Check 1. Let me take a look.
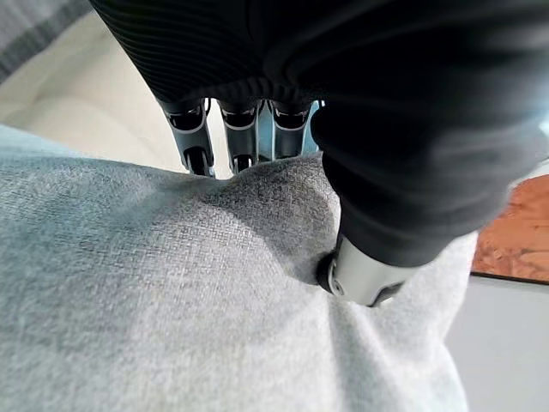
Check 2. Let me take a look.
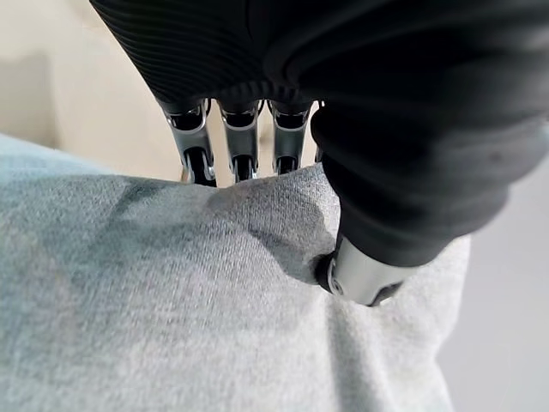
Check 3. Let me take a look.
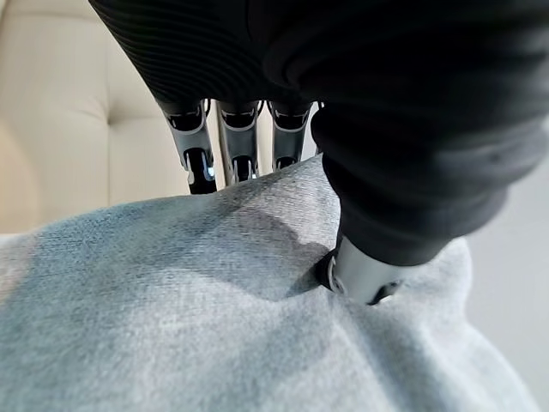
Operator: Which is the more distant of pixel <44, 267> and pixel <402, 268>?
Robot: Pixel <44, 267>
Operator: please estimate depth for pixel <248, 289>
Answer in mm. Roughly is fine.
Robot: 103 mm
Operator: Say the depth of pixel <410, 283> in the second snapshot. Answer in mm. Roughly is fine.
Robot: 121 mm
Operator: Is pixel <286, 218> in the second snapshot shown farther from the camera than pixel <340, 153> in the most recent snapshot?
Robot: Yep
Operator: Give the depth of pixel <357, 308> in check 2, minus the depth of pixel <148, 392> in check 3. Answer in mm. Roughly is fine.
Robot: 25 mm
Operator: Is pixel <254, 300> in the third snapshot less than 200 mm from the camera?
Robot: Yep
